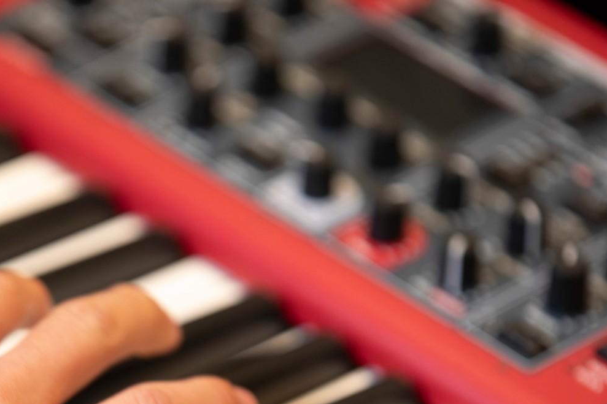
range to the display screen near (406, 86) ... 839 millimeters
